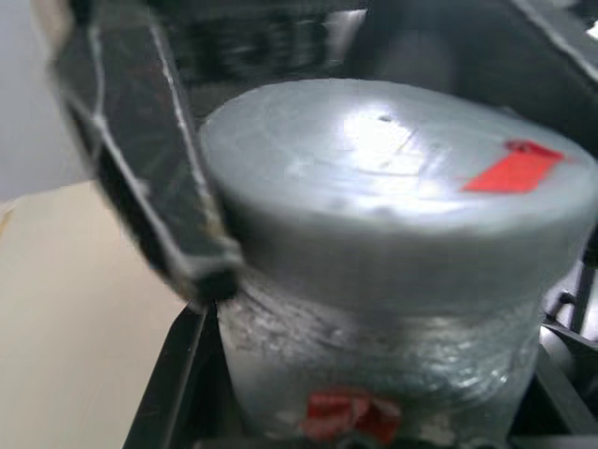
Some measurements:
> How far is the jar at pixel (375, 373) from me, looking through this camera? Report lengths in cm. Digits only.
5.6
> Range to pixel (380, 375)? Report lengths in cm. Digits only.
5.5
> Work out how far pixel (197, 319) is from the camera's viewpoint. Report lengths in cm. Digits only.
6.6
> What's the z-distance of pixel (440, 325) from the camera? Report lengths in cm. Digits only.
5.4
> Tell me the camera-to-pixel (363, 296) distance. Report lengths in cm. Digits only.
5.2
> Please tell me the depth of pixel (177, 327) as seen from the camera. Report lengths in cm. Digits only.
6.5
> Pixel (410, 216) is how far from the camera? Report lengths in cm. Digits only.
4.7
